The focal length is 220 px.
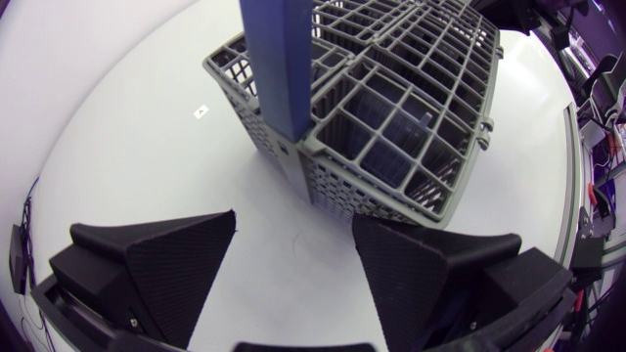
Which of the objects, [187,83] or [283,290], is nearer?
[283,290]

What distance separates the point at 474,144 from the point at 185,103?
30.6 centimetres

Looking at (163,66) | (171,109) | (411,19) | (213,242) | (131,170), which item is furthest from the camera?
(163,66)

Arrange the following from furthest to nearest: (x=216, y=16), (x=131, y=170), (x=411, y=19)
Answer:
(x=216, y=16) > (x=131, y=170) > (x=411, y=19)

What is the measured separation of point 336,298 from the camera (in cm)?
15.9

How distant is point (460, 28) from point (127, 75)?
51.9 cm

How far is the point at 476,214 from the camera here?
17.3 cm

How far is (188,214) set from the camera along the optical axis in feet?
0.649

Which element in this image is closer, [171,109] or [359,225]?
[359,225]

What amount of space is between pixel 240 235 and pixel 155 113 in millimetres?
216

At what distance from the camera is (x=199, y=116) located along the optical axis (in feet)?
0.810

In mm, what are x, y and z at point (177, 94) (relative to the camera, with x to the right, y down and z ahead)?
(-179, -93, 269)

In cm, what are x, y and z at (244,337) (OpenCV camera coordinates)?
(-5.4, 16.0, 14.6)

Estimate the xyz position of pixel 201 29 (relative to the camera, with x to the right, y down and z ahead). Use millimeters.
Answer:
(-195, -248, 339)

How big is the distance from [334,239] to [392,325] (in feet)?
0.411

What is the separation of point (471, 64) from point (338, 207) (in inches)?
5.16

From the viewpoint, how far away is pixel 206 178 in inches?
8.37

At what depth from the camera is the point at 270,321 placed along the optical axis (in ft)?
0.502

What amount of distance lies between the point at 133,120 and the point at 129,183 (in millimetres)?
106

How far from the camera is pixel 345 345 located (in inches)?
5.27

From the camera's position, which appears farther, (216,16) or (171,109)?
(216,16)

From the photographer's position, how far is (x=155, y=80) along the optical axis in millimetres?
292

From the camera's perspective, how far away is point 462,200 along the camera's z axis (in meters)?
0.181
